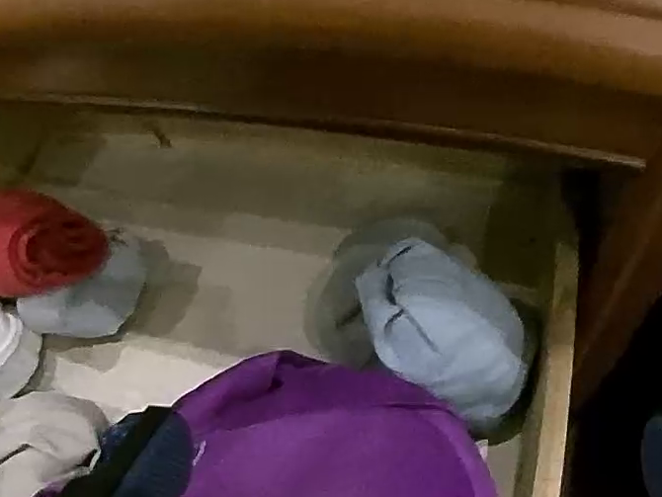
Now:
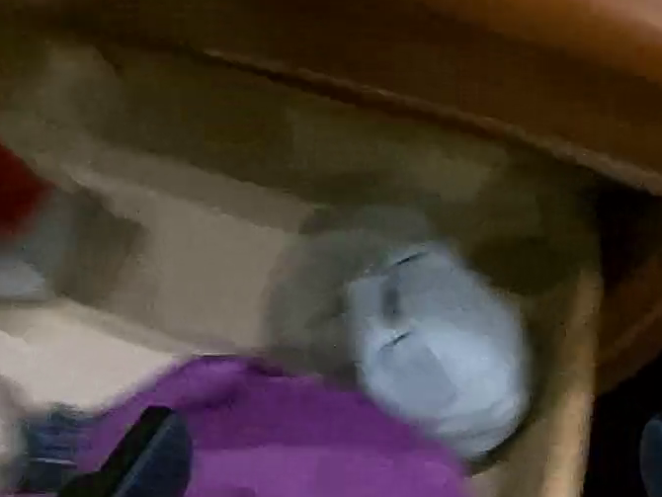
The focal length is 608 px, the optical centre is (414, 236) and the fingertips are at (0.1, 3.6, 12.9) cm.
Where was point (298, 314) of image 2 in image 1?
[331, 318]
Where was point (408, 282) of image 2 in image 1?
[401, 269]
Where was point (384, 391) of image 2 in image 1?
[392, 364]
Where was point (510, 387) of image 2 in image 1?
[503, 350]
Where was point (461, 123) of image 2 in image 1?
[430, 135]
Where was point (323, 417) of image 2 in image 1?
[343, 390]
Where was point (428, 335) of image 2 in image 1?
[417, 308]
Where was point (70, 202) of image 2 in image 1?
[135, 253]
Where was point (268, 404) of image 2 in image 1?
[298, 392]
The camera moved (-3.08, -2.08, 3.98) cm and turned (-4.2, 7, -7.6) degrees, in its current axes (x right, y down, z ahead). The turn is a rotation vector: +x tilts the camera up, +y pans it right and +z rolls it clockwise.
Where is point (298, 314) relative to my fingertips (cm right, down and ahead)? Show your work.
Same point in image 1: (331, 318)
Lens distortion: small
With the camera's turn undone = (331, 318) rotated by (4.2, -7, 7.6) degrees = (247, 258)
Shift in y = 258 - 314 = -56 px
Pixels from centre = 258 - 236 = 22 px
Depth = (focal length * move down - pixels from centre * move ahead) / shift = (608 * (-2.08) - 22 * 3.98) / (-56) = (-1264.64 - 87.56) / (-56) = -1352.2 / (-56) = 24.1 cm
Right of the camera = (x - centre x) * depth / focal length = (298 - 414) * 24.1 / 608 = -4.6 cm
Down from the camera = (y - centre y) * depth / focal length = (314 - 236) * 24.1 / 608 = 3.1 cm
Offset = (right, down, depth) - fingertips = (-4.6, 3.1, 24.1) - (0.1, 3.6, 12.9) = (-4.7, -0.5, 11.2) cm
Between the fingers? no
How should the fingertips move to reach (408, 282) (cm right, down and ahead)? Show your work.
Same point in image 1: (401, 269)
Lens distortion: small
With the camera's turn undone = (401, 269) rotated by (4.2, -7, 7.6) degrees = (325, 218)
Shift in x = 325 - 408 = -83 px
Pixels from centre = 325 - 414 = -89 px
Depth = (focal length * move right - pixels from centre * move ahead) / shift = (608 * (-3.08) - (-89) * 3.98) / (-83) = (-1872.64 - (-354.22)) / (-83) = -1518.42 / (-83) = 18.3 cm
Right of the camera = (x - centre x) * depth / focal length = (408 - 414) * 18.3 / 608 = -0.2 cm
Down from the camera = (y - centre y) * depth / focal length = (282 - 236) * 18.3 / 608 = 1.4 cm
Offset = (right, down, depth) - fingertips = (-0.2, 1.4, 18.3) - (0.1, 3.6, 12.9) = (-0.3, -2.2, 5.4) cm
Between the fingers? no
